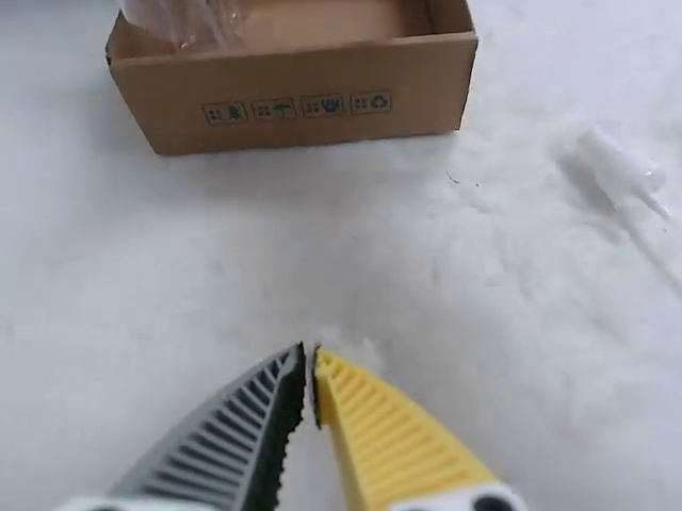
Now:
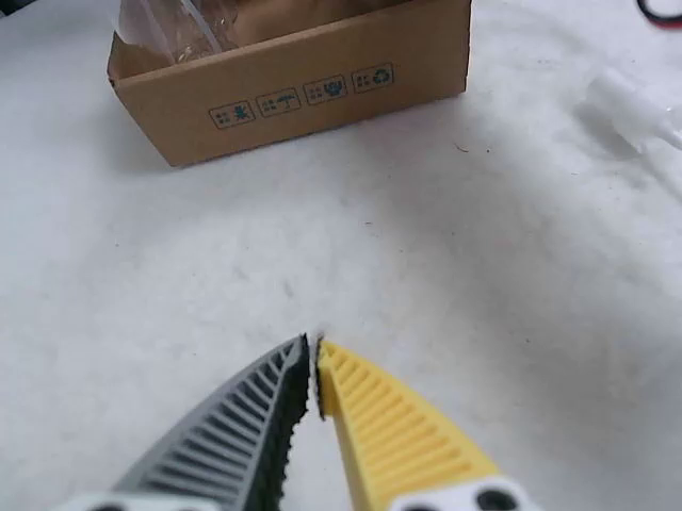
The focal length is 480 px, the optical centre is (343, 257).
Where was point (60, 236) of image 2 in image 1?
[32, 211]
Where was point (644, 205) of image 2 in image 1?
[617, 258]
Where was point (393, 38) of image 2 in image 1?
[401, 65]
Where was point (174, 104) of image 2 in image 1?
[173, 94]
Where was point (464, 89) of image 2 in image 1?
[458, 128]
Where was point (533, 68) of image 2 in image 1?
[526, 114]
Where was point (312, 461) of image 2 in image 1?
hidden
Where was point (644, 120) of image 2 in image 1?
[625, 178]
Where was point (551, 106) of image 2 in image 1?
[540, 153]
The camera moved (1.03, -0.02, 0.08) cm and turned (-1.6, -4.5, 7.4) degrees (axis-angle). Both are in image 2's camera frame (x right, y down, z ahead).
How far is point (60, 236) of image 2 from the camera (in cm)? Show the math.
In image 1: (32, 211)
Lens distortion: small
Corrected for the turn = (32, 211) rotated by (1.6, 4.5, -7.4) degrees = (78, 236)
Parallax in x = 78 − 60 = 18 px
Pixels from centre = 78 − 343 = -265 px
Depth = (focal length × move right − pixels from centre × move ahead) ÷ parallax = (480 × 1.03 − (-265) × 0.08) ÷ 18 = (494.4 − (-21.2)) ÷ 18 = 515.6 ÷ 18 = 28.6 cm
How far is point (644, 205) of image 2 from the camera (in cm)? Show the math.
In image 1: (617, 258)
Lens distortion: small
Corrected for the turn = (617, 258) rotated by (1.6, 4.5, -7.4) degrees = (667, 205)
Parallax in x = 667 − 644 = 23 px
Pixels from centre = 667 − 343 = 324 px
Depth = (focal length × move right − pixels from centre × move ahead) ÷ parallax = (480 × 1.03 − 324 × 0.08) ÷ 23 = (494.4 − 25.92) ÷ 23 = 468.48 ÷ 23 = 20.4 cm
